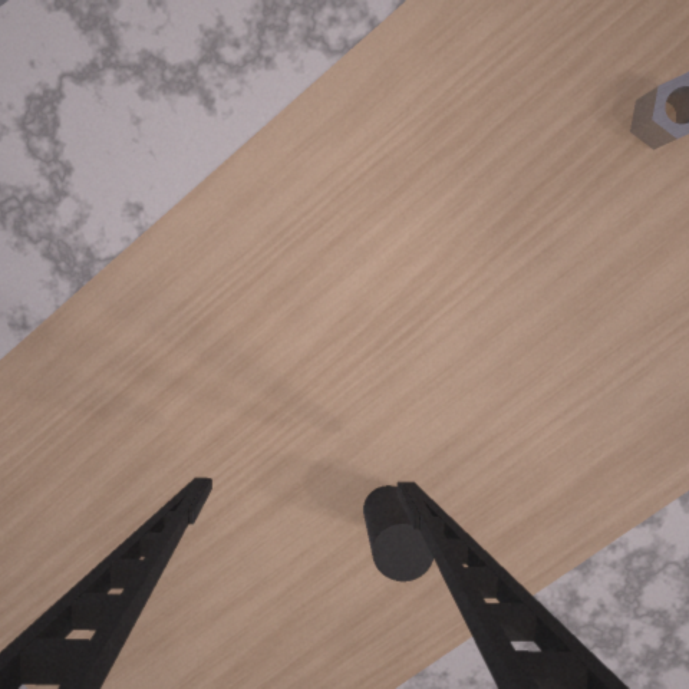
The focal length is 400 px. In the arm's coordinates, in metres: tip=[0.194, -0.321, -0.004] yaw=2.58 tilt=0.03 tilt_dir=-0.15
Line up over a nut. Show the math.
Nut: pixel (685, 105)
Going straight down, the gripper lands at: (306, 453)
Error right in the image ≈ 0.132 m
Error up in the image ≈ 0.135 m
Image right, in the arm's axes = (cos(yaw), sin(yaw)) = (cos(2.58), sin(2.58)) = (-0.846, 0.533)
Image up, in the arm's axes = (-sin(yaw), cos(yaw)) = (-0.533, -0.846)
Move = error right * image right + error up * image up = 0.132 * (-0.846, 0.533) + 0.135 * (-0.533, -0.846) = (-0.184, -0.044) m
Goal = tip + move = (0.194, -0.321) + (-0.184, -0.044) = (0.010, -0.365) m
Distance to move = sqrt((-0.184)^2 + (-0.044)^2) = 0.189 m
Lined up to begin with (within 0.02 m)? 0.189 >= 0.02, so no
